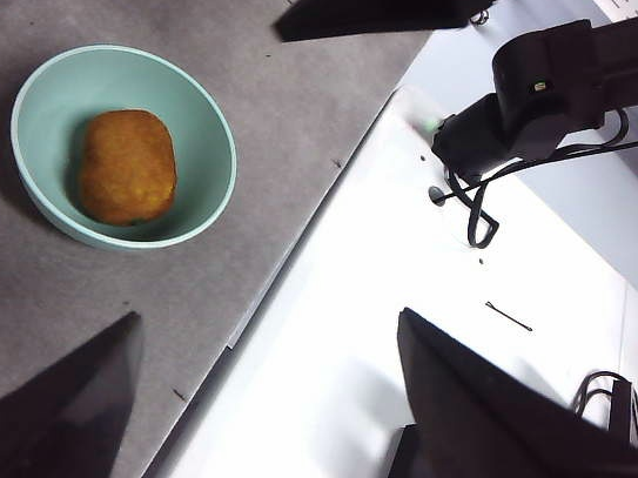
### In which horizontal direction in the image should the gripper be moved to increase its clearance from the bowl seen at <196, 127>?
right

### Is the yellowish fruit more than 0.1 m distant from the gripper fingertips along a straight line? (yes/no)
Yes.

